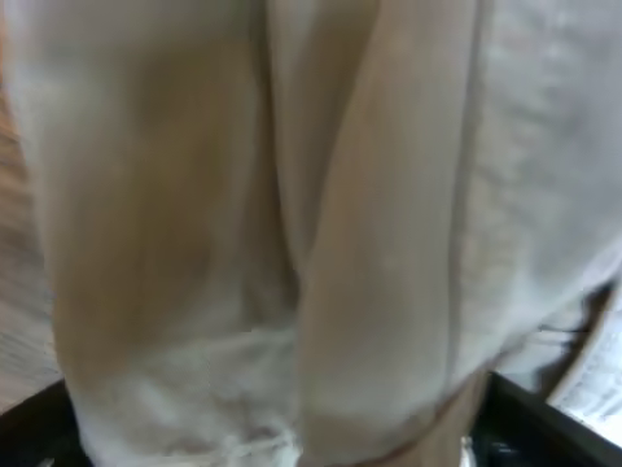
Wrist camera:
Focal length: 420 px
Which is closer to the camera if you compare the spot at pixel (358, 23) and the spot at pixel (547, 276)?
the spot at pixel (358, 23)
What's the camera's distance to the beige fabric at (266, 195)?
92 millimetres
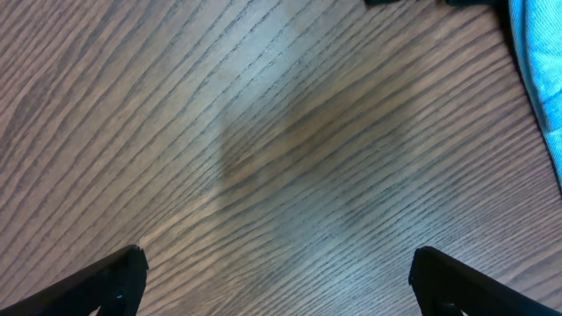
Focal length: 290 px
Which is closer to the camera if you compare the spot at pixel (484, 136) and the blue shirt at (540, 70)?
the blue shirt at (540, 70)
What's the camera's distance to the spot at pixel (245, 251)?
197 millimetres
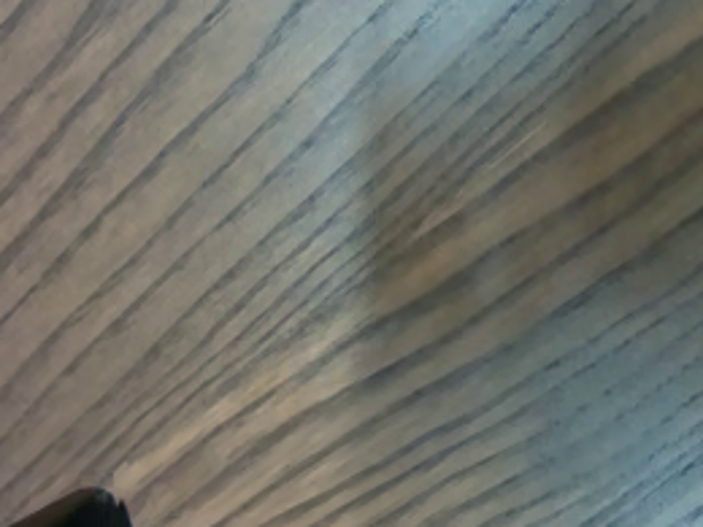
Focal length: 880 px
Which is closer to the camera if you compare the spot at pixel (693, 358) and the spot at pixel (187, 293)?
the spot at pixel (693, 358)
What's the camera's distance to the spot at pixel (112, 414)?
217 millimetres
